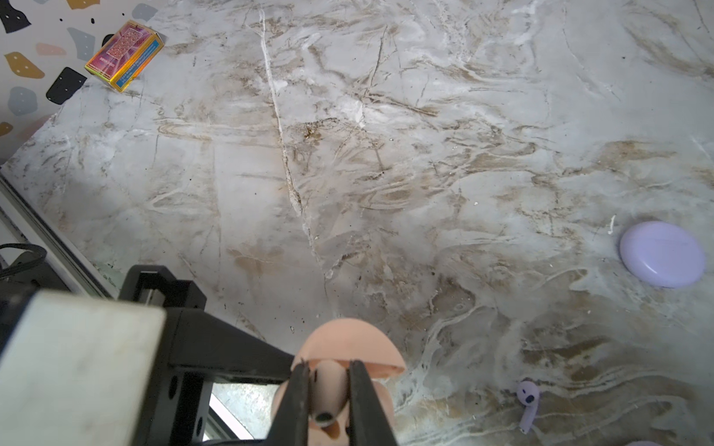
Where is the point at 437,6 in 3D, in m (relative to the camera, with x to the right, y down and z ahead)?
(0.100, -0.256, 0.368)

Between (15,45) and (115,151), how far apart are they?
0.688 feet

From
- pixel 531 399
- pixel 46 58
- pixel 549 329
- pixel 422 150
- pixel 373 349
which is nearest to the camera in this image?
pixel 373 349

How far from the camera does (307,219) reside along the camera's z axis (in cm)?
29.0

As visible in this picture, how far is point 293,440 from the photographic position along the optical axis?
6.5 centimetres

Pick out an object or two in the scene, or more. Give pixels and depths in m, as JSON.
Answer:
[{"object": "pale pink earbud", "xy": [328, 393], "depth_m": 0.094}, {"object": "closed lavender case", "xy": [662, 254], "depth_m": 0.249}]

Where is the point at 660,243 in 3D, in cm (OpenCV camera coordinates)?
(23.4, 1.4, 25.1)

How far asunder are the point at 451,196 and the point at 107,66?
1.496ft

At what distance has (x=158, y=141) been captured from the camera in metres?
0.330

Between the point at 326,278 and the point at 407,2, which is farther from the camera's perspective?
the point at 407,2

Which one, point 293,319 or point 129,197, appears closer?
point 293,319

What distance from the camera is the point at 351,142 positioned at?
31.5 cm

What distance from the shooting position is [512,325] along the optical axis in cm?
25.5

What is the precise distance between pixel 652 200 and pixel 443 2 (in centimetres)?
29.7

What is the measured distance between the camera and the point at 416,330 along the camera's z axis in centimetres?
25.6

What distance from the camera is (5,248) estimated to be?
279 millimetres

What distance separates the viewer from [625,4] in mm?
352

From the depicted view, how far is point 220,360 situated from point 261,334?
15.8cm
